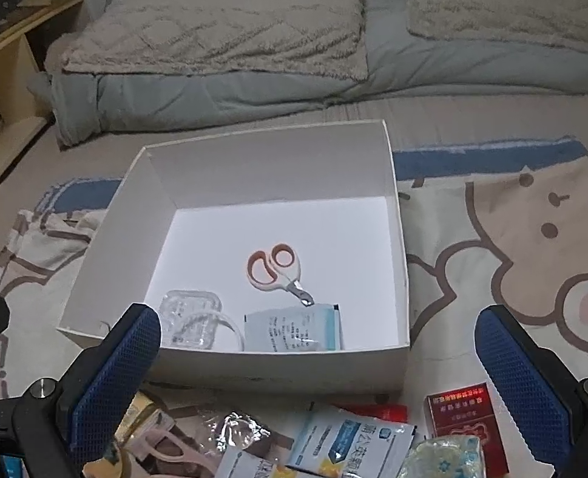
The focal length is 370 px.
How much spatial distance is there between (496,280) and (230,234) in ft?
1.08

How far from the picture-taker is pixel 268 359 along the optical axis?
253 mm

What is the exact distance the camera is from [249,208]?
506 millimetres

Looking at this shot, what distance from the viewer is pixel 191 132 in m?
0.73

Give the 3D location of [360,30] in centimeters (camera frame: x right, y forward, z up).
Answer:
(13.5, 68.3, 43.2)

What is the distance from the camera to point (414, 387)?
312 mm

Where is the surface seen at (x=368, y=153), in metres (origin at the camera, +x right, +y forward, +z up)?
(0.087, 0.424, 0.099)

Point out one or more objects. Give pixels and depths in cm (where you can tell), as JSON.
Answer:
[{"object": "clear plastic case", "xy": [188, 317]}, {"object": "red box", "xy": [464, 423], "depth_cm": 26.0}, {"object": "white-blue sachet", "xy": [291, 330], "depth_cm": 35.8}, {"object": "bear-print cloth", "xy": [560, 245], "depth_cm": 37.3}, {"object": "white open box", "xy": [394, 245]}]

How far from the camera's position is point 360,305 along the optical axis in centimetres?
38.4

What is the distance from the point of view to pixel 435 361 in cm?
32.6

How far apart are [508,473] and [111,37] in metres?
0.98

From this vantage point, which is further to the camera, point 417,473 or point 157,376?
point 157,376

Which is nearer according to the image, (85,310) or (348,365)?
(348,365)

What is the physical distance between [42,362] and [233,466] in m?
0.30

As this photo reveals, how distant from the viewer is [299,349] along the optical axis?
0.34m

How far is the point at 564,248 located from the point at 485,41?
488mm

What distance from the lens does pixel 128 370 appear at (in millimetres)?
90

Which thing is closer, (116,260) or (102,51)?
(116,260)
